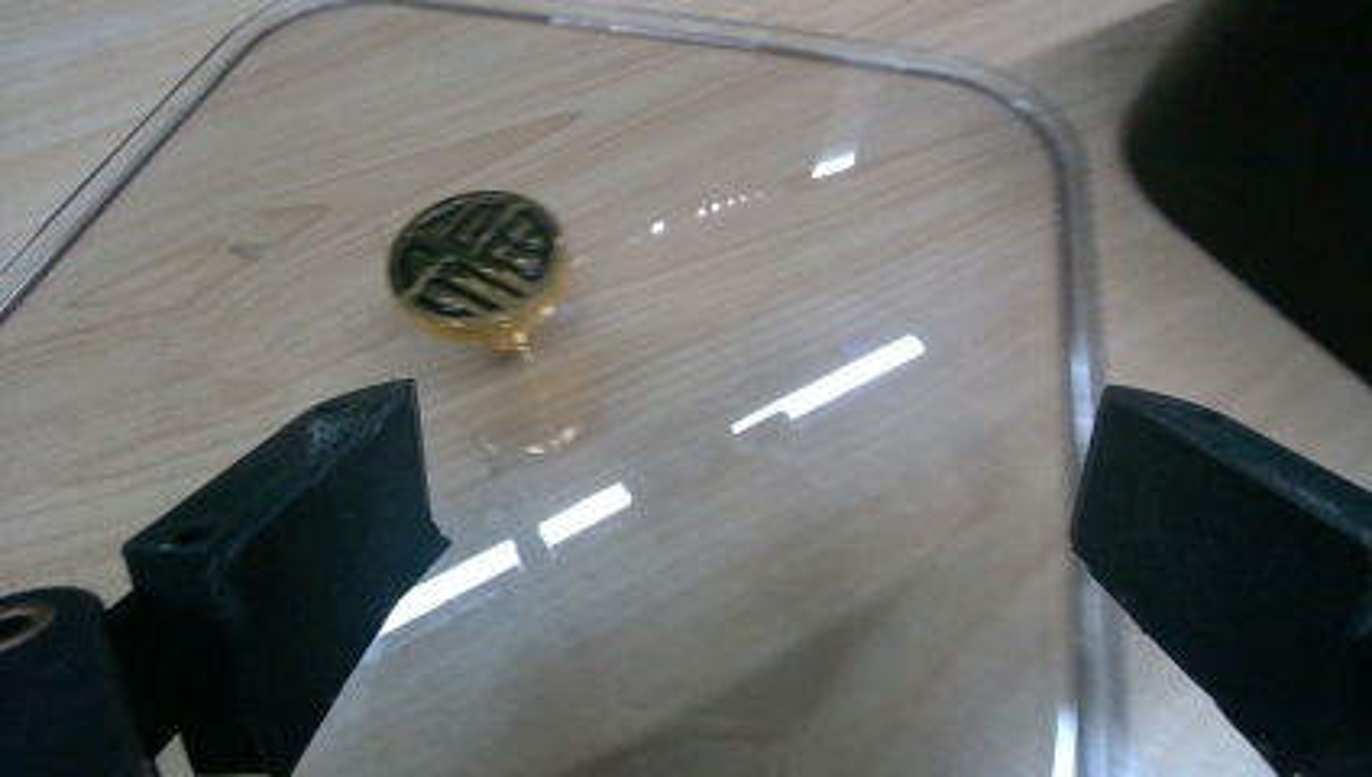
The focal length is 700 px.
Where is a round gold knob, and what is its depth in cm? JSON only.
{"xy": [477, 267], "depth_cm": 12.6}
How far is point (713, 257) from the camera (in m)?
0.172
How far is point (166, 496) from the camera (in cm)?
14.2
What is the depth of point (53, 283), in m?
0.169
